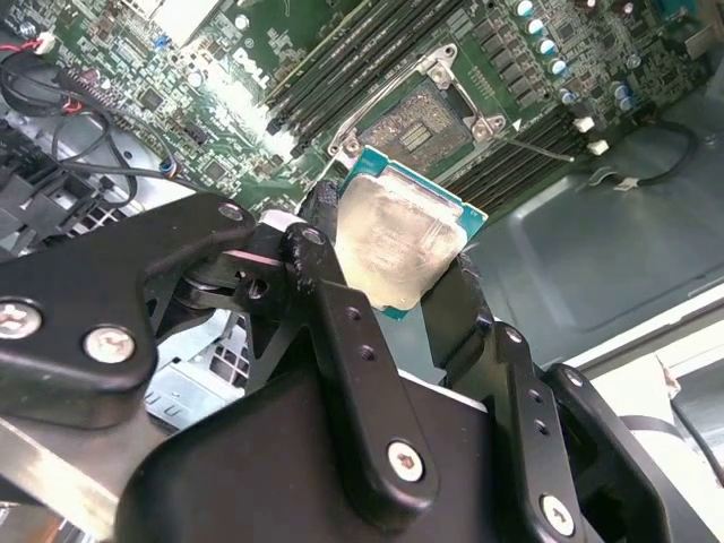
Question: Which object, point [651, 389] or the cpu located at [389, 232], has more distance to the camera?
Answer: point [651, 389]

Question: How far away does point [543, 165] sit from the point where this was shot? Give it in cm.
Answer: 30.6

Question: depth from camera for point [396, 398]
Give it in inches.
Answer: 2.8

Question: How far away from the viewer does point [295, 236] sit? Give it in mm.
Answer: 110

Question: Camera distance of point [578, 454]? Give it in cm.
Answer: 10.0

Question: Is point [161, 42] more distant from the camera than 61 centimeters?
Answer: No.

